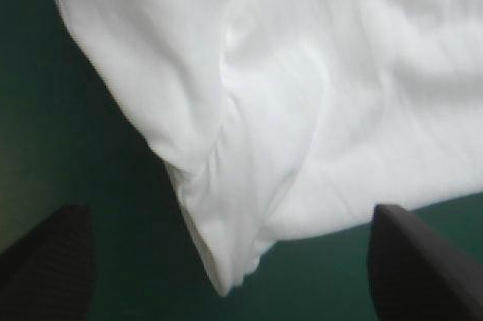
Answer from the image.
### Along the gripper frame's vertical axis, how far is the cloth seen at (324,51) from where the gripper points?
Up 0.014 m.

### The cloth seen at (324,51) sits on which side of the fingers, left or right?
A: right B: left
A

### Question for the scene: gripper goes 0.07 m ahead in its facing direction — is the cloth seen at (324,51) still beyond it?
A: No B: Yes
B

